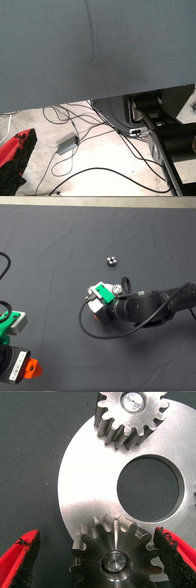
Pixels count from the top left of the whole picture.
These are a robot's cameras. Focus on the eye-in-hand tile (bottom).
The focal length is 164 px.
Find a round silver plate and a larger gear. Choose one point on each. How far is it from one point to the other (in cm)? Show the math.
Round silver plate: pixel (85, 489), depth ≈ 12.4 cm
Larger gear: pixel (114, 555), depth ≈ 8.9 cm
Difference across the image ≈ 3.9 cm
Depth difference = 12.4 − 8.9 = 3.5 cm
Distance = √(difference across the image² + depth difference²) = √(3.9² + 3.5²) = 5.2 cm
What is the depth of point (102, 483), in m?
0.125
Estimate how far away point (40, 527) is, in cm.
12.9
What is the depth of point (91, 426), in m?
0.125
